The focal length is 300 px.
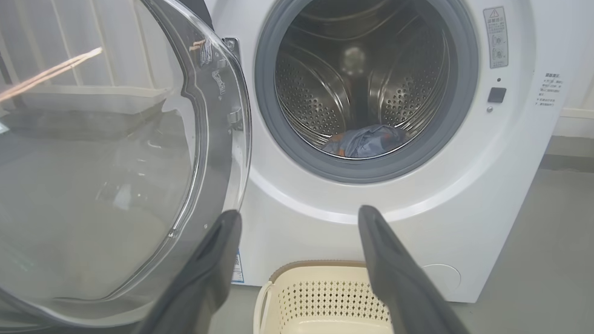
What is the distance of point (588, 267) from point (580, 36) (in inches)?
24.90

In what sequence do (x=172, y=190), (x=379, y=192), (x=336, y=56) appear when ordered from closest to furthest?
(x=172, y=190) → (x=379, y=192) → (x=336, y=56)

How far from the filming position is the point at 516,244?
749mm

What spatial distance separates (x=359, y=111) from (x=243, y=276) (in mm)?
477

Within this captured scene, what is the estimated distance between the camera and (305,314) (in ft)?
1.893

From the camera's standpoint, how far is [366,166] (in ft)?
1.644

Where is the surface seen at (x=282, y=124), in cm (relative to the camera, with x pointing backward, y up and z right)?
(-46.7, 6.7, -2.2)

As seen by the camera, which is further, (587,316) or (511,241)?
(511,241)

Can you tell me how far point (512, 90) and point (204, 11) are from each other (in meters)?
0.423

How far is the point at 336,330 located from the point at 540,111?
50.7 cm

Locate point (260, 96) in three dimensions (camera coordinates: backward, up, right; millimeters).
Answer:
(-447, 106, -55)

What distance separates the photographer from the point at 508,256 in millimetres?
707

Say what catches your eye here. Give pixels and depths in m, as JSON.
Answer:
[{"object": "white washing machine", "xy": [502, 206], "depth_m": 0.467}, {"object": "cream basket", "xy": [320, 327], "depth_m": 0.572}]

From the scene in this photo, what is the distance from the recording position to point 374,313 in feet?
1.857

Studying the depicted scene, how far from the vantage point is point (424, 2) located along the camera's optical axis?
14.65 inches

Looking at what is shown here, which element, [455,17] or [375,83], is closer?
[455,17]

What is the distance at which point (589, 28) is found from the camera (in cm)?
33.6

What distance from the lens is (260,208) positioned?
533 mm
